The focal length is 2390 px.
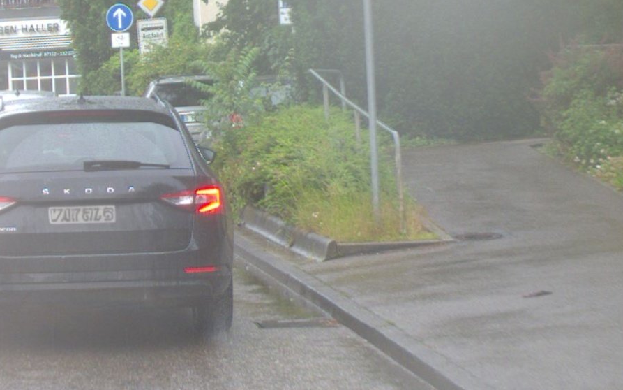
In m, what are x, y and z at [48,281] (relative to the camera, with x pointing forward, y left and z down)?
(13.14, 1.45, 0.47)

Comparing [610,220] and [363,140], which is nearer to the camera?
[610,220]

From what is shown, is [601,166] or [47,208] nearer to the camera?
[47,208]

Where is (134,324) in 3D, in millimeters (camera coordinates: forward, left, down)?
(13359, 989, 721)

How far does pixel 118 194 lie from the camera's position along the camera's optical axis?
43.3 feet

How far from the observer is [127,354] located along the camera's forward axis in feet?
45.6

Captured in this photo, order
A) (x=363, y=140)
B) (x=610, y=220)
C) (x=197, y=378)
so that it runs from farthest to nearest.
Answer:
1. (x=363, y=140)
2. (x=610, y=220)
3. (x=197, y=378)

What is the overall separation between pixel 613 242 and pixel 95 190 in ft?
21.2

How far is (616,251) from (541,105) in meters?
9.24

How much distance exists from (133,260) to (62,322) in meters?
0.55

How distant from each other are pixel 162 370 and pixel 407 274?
185 inches

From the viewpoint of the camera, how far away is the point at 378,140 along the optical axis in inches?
875

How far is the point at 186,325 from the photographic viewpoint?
45.5 ft

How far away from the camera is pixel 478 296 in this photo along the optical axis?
15570 mm

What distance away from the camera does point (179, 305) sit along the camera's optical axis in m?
13.3

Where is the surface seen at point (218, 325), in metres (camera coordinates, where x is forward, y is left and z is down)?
(13.72, 0.54, 0.74)

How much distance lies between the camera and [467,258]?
741 inches

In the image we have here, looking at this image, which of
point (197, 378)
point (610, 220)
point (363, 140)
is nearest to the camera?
point (197, 378)

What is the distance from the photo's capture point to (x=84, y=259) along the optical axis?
13209 mm

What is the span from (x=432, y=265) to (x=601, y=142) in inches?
164

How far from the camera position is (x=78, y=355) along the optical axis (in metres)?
14.0

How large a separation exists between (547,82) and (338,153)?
27.0 feet

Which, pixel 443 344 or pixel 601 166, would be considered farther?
pixel 601 166
